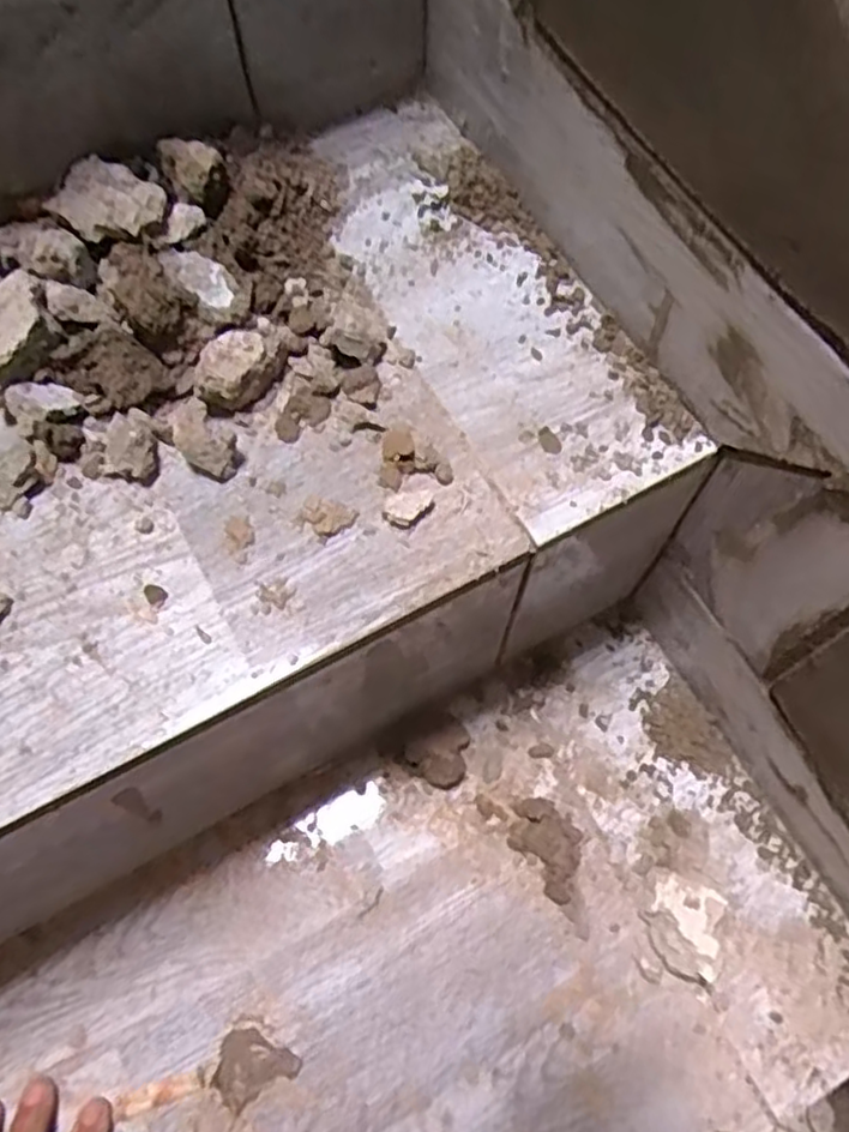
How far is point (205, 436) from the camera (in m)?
0.340
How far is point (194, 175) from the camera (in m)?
0.370
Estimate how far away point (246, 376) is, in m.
0.348
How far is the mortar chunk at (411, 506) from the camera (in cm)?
34.6
